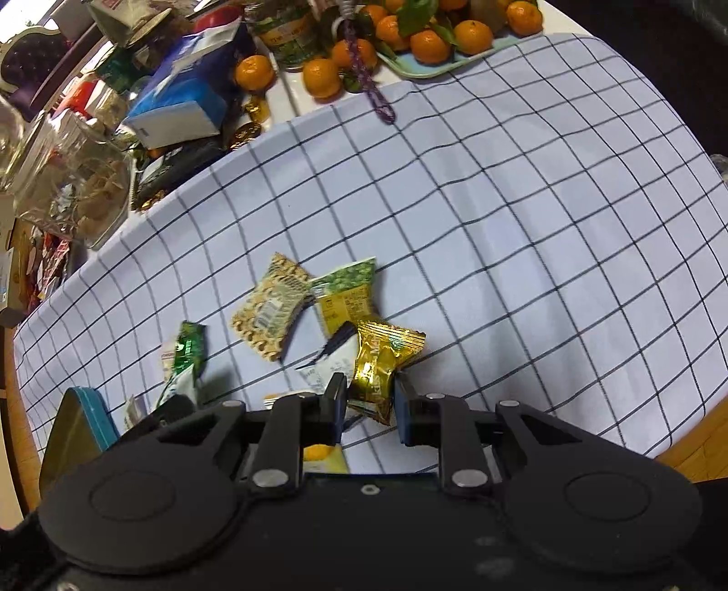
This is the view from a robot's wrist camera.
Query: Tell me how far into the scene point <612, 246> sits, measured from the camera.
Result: 0.205 m
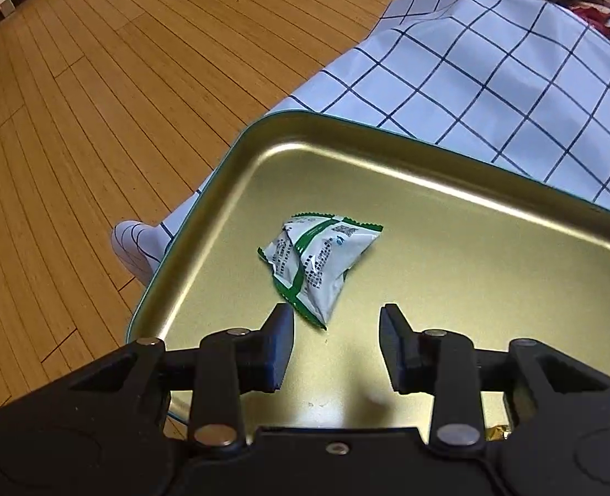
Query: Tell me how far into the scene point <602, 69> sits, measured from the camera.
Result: 0.240 m
